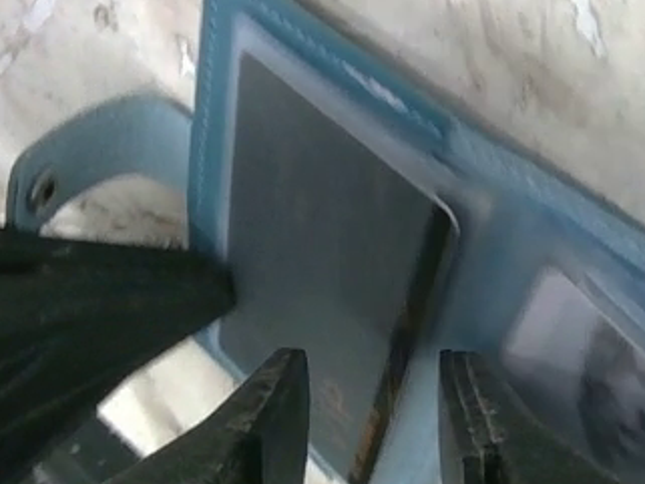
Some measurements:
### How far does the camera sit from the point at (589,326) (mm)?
128 mm

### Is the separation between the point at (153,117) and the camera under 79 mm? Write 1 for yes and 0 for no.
0

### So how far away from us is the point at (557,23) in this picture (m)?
0.121 m

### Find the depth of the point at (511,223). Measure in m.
0.133 m

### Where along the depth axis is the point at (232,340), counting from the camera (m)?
0.208 m

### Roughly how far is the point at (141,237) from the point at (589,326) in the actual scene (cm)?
13.7 cm

